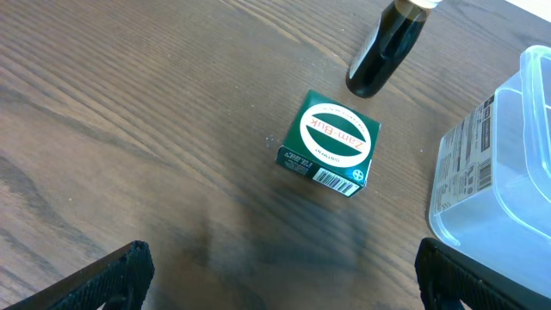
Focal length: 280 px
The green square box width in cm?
~6.3 cm
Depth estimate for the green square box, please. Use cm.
~20.0 cm
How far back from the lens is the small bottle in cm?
~21.6 cm
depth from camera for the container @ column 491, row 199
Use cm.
~15.6 cm
